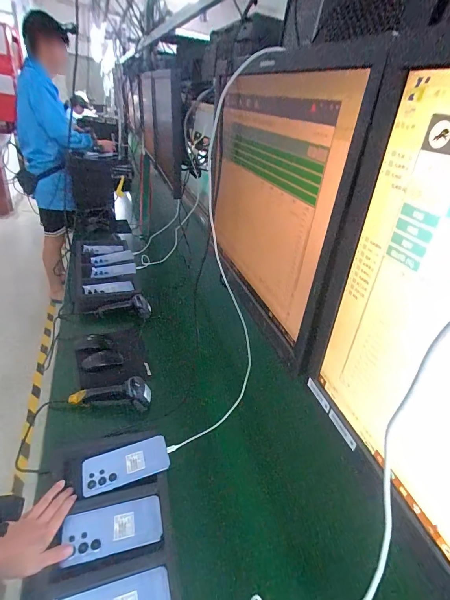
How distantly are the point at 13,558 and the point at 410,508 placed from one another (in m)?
0.55

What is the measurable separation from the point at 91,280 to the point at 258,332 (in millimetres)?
791

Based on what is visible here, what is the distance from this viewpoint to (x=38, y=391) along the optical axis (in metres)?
1.52

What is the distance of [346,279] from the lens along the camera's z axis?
0.893ft

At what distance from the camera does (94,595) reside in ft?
1.59

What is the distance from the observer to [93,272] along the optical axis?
1.20m

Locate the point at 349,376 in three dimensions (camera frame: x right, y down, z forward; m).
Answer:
(0.114, 0.070, 0.286)

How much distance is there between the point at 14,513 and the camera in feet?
1.43

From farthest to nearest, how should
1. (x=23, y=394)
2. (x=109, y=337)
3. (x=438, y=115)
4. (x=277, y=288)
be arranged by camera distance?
(x=23, y=394), (x=109, y=337), (x=277, y=288), (x=438, y=115)

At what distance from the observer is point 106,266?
1245 mm

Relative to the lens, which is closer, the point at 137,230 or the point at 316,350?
the point at 316,350

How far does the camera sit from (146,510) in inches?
23.02

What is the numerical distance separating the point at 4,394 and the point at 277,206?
1.59 metres

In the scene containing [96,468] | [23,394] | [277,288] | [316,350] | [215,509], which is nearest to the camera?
[316,350]

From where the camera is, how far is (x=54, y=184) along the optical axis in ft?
5.78

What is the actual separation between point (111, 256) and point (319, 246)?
1175mm

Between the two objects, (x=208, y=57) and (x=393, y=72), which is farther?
(x=208, y=57)

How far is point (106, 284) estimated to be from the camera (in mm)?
1117

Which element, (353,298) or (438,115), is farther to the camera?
(353,298)

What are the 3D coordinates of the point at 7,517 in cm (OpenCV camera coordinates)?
(-30.0, 30.0, 43.0)

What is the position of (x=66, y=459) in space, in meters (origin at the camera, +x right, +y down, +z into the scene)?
(-0.332, 0.334, 0.654)

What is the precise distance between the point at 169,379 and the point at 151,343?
0.427 ft

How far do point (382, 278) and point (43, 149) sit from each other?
2.01 metres
